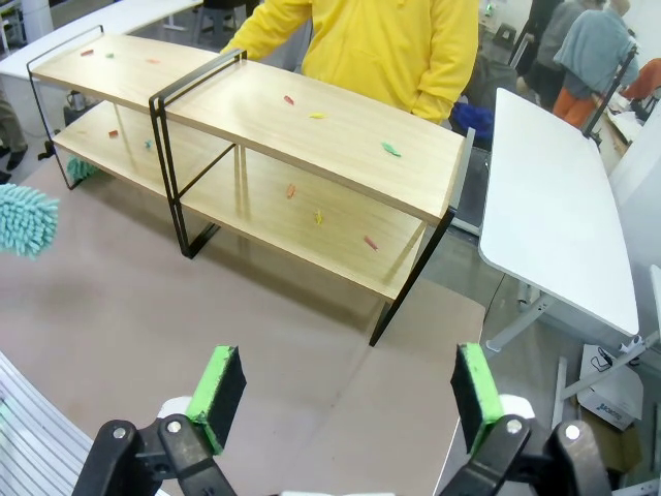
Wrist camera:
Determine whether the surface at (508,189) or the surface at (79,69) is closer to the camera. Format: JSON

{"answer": "surface at (79,69)"}

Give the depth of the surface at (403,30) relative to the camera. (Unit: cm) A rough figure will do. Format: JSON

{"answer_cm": 64}

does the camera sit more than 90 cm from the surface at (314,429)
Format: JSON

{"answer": false}

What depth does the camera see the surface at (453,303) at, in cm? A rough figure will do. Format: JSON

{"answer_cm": 73}

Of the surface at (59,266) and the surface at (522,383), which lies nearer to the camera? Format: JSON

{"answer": "surface at (59,266)"}

